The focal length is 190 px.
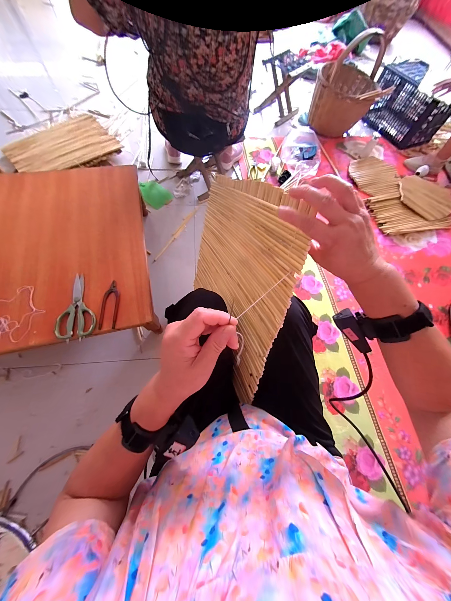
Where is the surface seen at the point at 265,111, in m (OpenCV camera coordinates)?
(0.318, -1.494, 1.532)

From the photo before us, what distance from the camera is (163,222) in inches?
43.06

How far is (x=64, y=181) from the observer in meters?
0.741

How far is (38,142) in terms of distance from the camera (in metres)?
1.102

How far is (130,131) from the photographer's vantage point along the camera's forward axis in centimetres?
124.0

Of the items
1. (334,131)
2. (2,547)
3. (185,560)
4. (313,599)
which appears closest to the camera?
(313,599)

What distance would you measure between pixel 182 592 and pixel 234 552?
4.7 cm

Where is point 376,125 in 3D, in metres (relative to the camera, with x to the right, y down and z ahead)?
(1.119, -1.301, 1.438)

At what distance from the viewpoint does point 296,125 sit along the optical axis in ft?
4.462

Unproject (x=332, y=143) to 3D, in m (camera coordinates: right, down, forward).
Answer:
(0.715, -1.056, 1.299)

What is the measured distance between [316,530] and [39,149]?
5.813 ft

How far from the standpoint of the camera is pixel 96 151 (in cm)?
110.9

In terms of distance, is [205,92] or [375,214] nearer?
[205,92]

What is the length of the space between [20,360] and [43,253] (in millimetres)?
452

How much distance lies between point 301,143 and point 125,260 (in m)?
1.273

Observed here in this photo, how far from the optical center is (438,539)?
0.187 meters

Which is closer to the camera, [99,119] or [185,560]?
[185,560]

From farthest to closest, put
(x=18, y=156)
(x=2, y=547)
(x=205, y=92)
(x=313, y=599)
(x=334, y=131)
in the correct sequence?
(x=334, y=131) → (x=18, y=156) → (x=205, y=92) → (x=2, y=547) → (x=313, y=599)

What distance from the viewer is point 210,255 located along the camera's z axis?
662 millimetres

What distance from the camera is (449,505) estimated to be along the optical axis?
19.2 centimetres

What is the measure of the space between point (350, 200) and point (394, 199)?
1278mm

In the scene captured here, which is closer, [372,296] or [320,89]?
[372,296]

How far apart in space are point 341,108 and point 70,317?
1.824m
